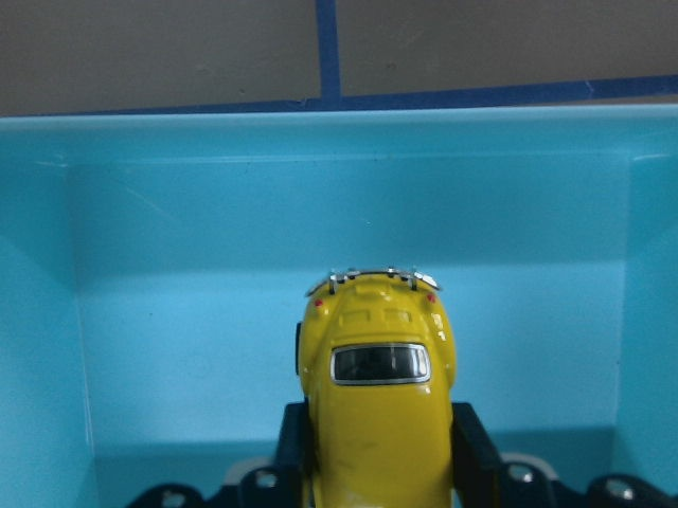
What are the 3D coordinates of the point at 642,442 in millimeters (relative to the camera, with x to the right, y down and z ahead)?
(161, 104, 264)

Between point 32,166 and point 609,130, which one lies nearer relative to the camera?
point 609,130

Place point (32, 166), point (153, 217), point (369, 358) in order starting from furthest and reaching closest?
point (153, 217), point (32, 166), point (369, 358)

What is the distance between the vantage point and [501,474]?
0.108m

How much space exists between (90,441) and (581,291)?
287mm

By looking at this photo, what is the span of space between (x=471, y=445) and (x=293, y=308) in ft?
0.520

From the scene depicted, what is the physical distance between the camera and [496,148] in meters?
0.245

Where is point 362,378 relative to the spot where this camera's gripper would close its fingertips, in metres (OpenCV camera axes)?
(-0.006, -0.026, -0.029)

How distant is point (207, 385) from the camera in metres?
0.273

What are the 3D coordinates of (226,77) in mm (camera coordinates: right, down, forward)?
(-61, -89, 250)

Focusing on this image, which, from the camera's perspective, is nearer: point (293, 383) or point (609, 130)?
point (609, 130)

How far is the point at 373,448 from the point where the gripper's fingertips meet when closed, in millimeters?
35

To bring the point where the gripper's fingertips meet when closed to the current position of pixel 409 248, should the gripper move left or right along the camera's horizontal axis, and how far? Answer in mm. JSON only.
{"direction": "right", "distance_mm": 24}

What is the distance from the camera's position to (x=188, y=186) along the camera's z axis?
0.836 ft

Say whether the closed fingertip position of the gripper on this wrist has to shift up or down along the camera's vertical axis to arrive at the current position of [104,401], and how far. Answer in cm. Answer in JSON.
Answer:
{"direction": "down", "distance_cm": 2.4}

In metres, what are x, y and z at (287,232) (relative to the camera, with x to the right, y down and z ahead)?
(-0.031, -0.010, 0.260)

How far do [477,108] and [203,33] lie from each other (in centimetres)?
14.5

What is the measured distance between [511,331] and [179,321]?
0.183 meters

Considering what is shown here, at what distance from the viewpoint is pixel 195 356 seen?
0.270m

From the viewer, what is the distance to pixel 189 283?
263 mm

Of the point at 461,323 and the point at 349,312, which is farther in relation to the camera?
the point at 461,323

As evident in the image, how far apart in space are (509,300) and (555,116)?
131mm

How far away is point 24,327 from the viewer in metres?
0.226

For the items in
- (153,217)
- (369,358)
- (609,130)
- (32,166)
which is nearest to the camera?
(369,358)

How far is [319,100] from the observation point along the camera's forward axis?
0.828ft

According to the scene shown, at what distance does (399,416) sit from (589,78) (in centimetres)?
21.6

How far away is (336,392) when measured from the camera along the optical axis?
0.131 metres
